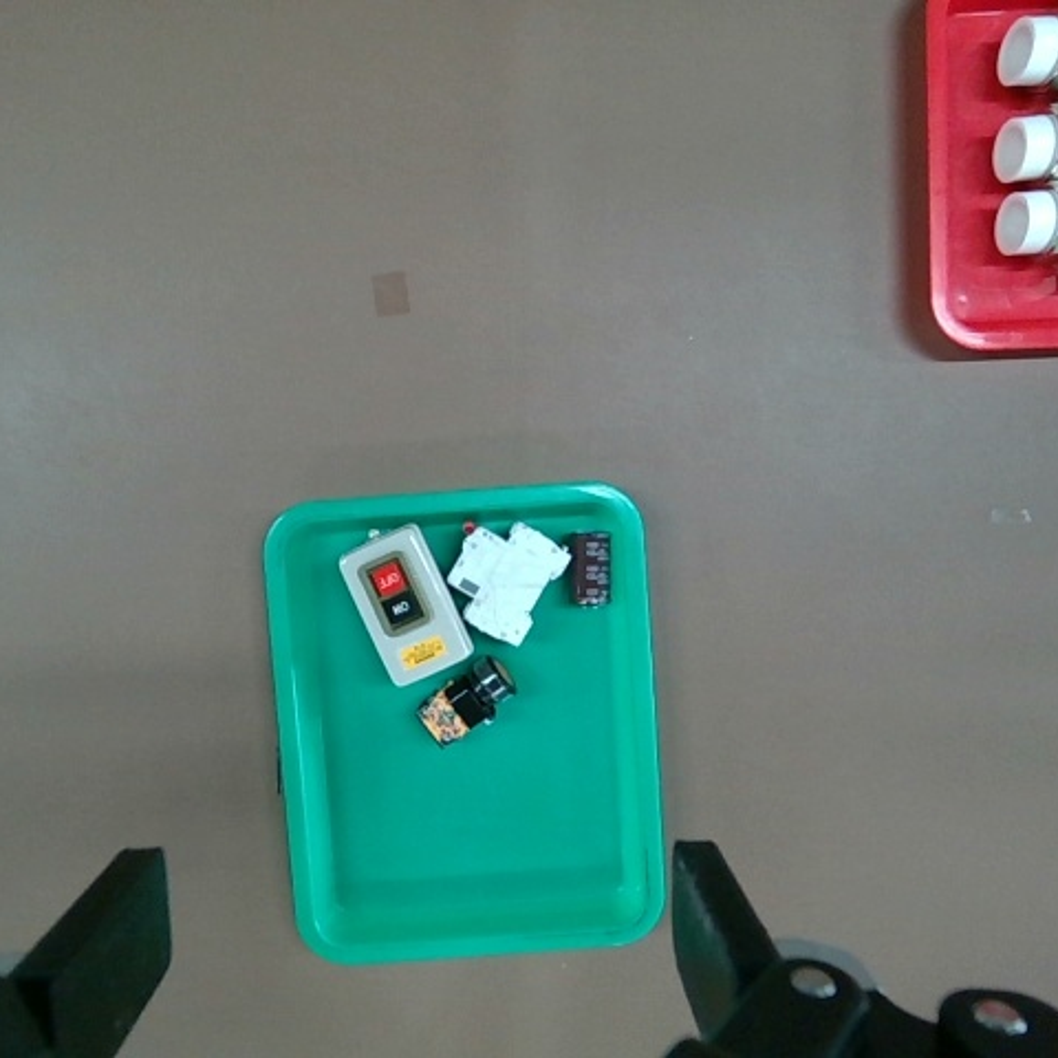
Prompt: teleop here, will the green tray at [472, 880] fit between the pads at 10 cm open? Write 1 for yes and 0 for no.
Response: 0

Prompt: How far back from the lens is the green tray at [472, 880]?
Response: Around 63.2 cm.

